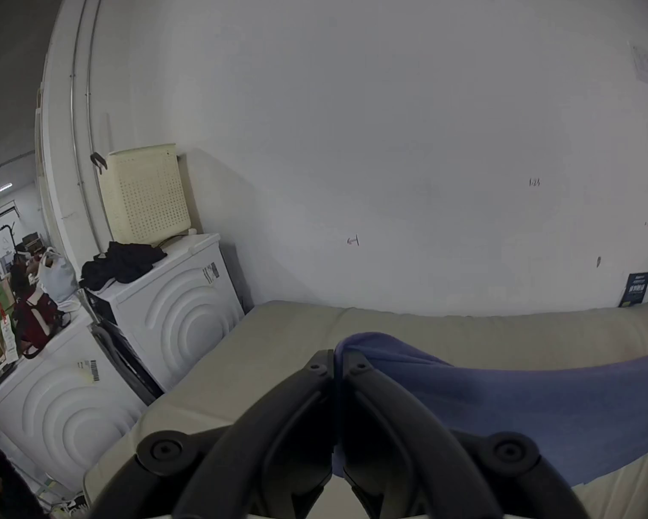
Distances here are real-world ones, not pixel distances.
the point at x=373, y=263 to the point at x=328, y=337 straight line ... 32.1 cm.
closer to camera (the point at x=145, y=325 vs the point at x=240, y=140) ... The point at x=145, y=325.
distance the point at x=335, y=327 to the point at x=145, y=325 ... 70.1 cm.
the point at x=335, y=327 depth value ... 87.0 cm.
